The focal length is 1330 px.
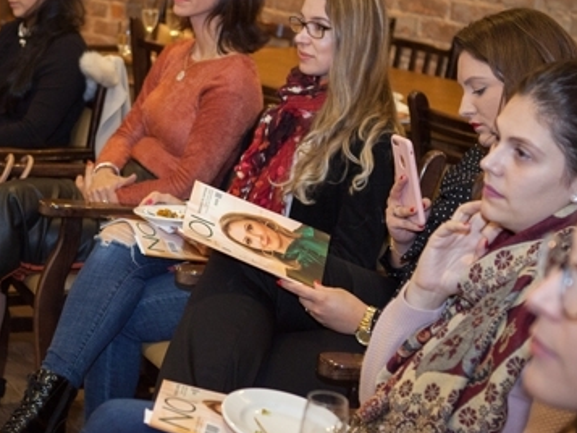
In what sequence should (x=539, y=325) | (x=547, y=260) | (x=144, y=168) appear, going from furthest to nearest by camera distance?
(x=144, y=168) → (x=547, y=260) → (x=539, y=325)

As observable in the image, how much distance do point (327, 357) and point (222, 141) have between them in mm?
1016

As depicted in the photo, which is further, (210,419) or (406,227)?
(406,227)

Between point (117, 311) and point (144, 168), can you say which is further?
point (144, 168)

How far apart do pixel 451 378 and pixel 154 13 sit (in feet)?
10.4

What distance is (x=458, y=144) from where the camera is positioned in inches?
130

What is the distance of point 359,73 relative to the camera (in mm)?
2907

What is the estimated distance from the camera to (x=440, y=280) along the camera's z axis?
2.19 meters

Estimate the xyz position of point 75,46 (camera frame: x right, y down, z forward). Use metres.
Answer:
(-0.63, -0.50, 3.86)

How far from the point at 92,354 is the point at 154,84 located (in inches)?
36.6

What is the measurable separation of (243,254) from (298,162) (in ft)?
1.29

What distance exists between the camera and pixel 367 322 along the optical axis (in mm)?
2589

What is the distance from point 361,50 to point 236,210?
459 millimetres

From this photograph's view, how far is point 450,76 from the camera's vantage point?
4578 mm

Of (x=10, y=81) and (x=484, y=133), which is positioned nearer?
(x=484, y=133)

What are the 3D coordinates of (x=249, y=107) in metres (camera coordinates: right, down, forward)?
(-0.10, -0.27, 3.33)

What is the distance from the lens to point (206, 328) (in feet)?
8.59

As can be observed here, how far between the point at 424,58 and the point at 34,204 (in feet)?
7.37

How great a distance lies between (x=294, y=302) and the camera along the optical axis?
9.28 ft

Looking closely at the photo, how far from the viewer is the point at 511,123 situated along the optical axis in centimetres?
206

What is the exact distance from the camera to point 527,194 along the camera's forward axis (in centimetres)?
205

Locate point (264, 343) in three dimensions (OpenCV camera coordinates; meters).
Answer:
(-0.05, 0.25, 2.66)

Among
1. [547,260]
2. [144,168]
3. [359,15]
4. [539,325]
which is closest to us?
[539,325]
